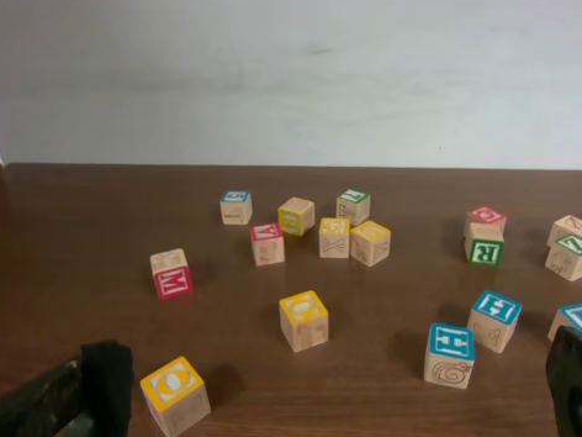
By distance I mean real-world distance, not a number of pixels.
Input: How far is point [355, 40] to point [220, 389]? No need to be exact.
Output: 46 cm
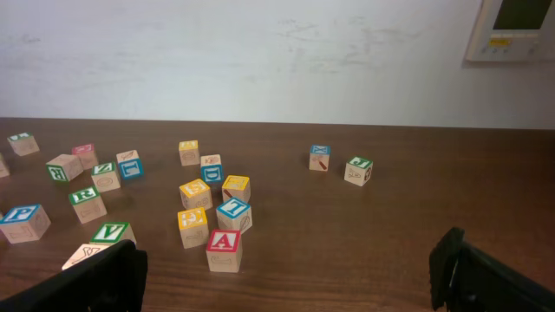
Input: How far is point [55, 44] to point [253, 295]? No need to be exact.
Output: 65 cm
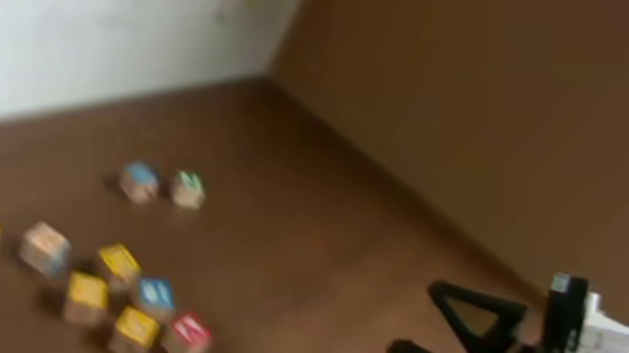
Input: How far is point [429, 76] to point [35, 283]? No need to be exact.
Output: 73 cm
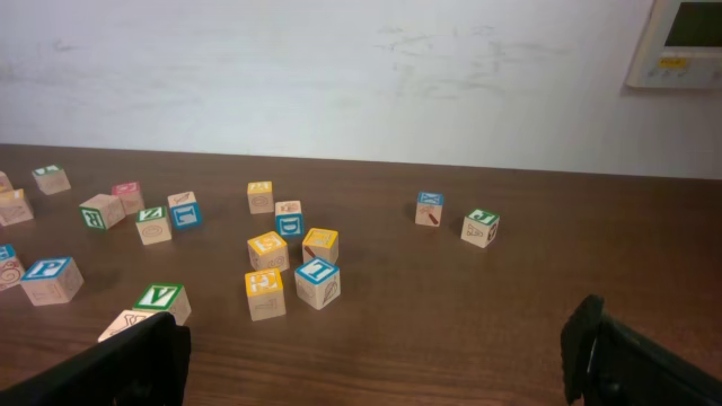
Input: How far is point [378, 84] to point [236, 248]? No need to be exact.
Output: 33 cm
